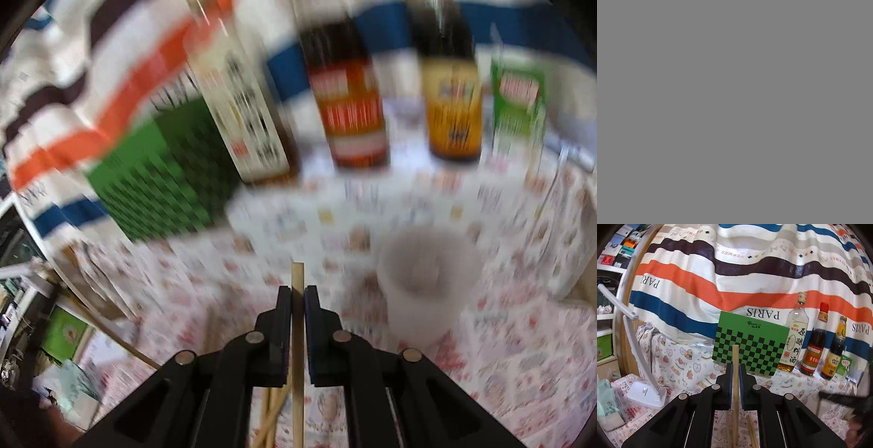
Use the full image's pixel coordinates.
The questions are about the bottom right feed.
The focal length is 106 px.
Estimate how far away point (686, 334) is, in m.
0.337
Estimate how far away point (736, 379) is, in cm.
11.7
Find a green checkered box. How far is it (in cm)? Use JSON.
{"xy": [750, 344], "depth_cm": 25.0}
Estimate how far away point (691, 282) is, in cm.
27.0
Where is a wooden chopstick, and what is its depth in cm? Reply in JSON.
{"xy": [735, 360], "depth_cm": 12.1}
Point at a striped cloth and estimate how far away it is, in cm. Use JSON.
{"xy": [717, 275], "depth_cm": 30.9}
